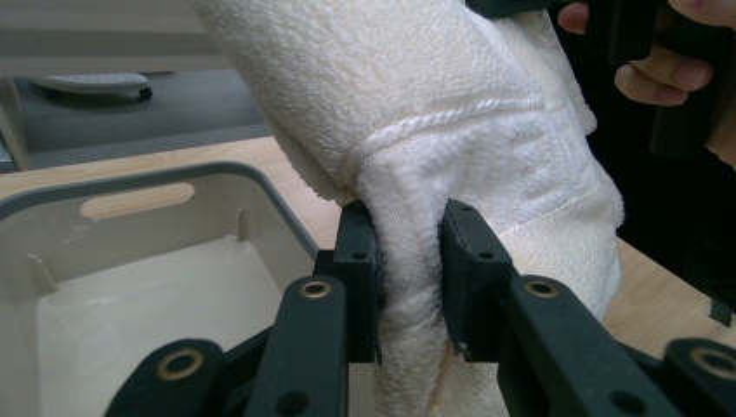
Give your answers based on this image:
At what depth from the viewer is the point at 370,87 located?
0.095 meters

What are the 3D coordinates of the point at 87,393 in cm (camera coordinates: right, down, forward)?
(-19.1, 12.5, 25.4)

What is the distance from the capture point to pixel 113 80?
5.193ft

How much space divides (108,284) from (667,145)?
1.370 ft

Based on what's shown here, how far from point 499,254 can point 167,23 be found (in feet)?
4.792

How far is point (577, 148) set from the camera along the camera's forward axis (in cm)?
15.8

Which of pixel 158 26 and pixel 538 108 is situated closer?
pixel 538 108

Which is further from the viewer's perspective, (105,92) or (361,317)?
(105,92)

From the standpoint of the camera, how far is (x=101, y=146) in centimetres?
138.2

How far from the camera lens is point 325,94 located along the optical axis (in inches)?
3.68

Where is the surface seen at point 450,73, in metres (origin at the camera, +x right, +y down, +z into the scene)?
(0.024, -0.040, 0.110)

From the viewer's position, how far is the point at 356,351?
3.22 inches

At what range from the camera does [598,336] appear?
0.191 feet

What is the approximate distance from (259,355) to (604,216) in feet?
0.488

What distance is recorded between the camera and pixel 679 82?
7.18 inches

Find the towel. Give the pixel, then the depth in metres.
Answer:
(408, 252), 0.092 metres

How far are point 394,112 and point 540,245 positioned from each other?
0.225 ft

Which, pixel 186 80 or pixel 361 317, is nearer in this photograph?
pixel 361 317
